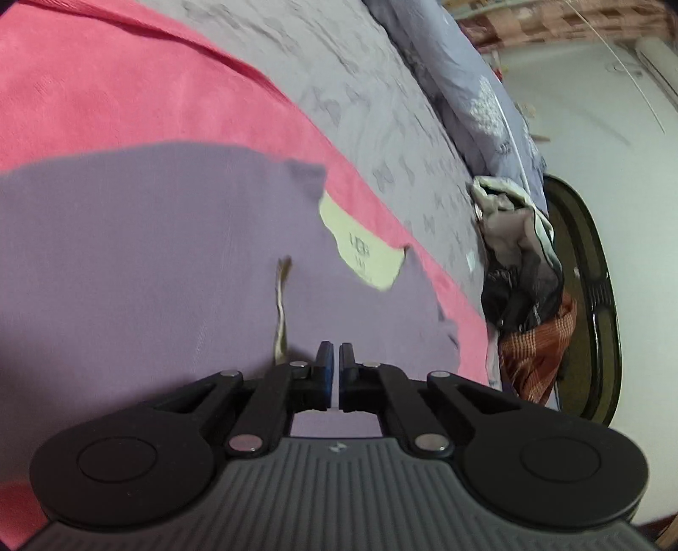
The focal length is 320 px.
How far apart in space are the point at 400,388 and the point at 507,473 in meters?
0.045

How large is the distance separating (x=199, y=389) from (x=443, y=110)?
31.81 inches

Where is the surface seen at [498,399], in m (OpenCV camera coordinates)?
(0.044, 0.035, 0.077)

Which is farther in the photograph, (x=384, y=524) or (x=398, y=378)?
(x=398, y=378)

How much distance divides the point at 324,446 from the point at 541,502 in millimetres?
45

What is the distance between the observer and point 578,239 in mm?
1274

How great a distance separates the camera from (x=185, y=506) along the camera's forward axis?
39 millimetres

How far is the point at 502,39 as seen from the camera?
1431 millimetres

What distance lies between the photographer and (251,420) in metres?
0.069

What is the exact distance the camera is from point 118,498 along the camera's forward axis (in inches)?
1.37

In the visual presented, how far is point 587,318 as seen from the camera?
1119 mm

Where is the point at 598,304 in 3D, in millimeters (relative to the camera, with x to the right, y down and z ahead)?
(1185, 129, 1110)

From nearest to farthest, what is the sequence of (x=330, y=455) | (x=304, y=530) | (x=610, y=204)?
(x=304, y=530)
(x=330, y=455)
(x=610, y=204)

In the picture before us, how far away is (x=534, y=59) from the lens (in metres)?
1.793

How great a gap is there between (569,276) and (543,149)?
3.019 ft

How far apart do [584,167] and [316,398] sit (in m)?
2.067

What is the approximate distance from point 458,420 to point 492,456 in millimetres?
20

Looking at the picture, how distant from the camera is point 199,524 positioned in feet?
0.116

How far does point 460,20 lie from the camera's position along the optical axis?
56.09 inches

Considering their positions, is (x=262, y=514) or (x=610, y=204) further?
(x=610, y=204)

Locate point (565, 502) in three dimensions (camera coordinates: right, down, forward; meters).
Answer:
(0.039, 0.040, 0.034)

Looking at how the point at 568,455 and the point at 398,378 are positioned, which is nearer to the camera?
the point at 568,455

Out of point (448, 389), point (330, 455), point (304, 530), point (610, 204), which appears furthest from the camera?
point (610, 204)
